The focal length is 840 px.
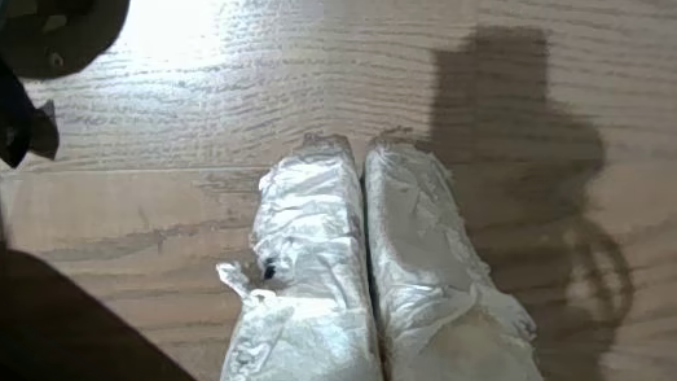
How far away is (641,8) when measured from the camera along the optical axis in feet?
1.83

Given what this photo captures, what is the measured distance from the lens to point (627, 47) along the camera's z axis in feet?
1.85

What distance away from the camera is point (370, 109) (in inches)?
22.17

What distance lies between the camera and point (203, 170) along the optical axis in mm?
567

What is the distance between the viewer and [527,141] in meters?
0.57

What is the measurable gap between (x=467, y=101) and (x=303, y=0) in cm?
12.8

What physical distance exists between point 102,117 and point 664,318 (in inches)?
16.50

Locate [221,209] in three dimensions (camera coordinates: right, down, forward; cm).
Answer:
(-8.1, 1.4, 57.4)

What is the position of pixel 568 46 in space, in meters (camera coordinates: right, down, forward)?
(0.150, -0.094, 0.561)

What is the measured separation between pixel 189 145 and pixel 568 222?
0.27 metres

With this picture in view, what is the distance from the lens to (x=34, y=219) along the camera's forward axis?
0.57 m

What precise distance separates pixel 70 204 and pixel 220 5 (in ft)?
0.56

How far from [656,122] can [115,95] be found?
14.30 inches

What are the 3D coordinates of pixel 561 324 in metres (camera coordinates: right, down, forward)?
(0.158, 0.097, 0.606)

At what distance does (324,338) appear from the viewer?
79mm

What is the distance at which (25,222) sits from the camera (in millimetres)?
570

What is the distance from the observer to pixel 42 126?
55.7 cm

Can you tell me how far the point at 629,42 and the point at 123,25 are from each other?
33.2 cm
